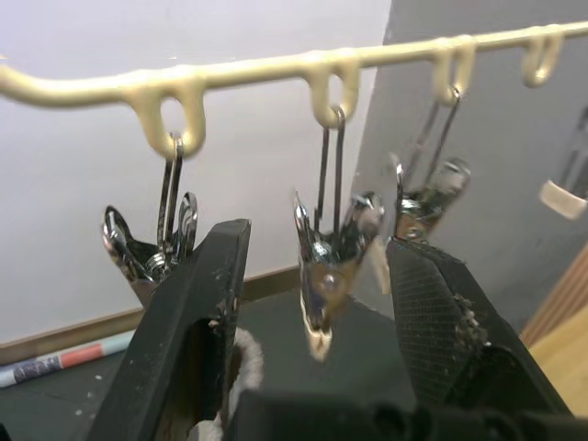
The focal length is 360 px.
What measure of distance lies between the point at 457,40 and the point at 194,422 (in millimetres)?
181

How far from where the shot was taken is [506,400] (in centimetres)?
6.1

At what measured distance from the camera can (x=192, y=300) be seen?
65 millimetres

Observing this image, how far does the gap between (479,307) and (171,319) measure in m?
0.058

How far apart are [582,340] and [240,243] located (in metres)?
0.407

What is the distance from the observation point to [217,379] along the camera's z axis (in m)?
0.067

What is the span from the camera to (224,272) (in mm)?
72

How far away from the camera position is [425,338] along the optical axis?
7.7cm

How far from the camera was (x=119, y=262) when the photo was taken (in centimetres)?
12.8

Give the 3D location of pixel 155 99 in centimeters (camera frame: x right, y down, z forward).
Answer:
(-4.7, -4.0, 12.0)

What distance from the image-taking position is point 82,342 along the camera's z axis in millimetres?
888

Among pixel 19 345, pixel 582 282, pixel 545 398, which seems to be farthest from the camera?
pixel 19 345

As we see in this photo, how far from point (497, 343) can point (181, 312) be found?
5.6 centimetres

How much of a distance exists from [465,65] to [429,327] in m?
0.148

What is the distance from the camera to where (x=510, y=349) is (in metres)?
0.062

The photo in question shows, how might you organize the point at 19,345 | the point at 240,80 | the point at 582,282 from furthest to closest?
1. the point at 19,345
2. the point at 582,282
3. the point at 240,80

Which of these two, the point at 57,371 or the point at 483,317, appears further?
the point at 57,371

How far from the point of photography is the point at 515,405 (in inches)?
2.37

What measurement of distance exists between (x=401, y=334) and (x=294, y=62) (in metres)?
0.105

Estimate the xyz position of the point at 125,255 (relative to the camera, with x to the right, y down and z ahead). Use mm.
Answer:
(-59, 13, 125)

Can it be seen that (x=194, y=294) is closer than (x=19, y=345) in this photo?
Yes

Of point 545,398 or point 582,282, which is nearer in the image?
point 545,398

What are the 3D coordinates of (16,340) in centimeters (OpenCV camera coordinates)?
(-62.2, 27.0, 79.2)
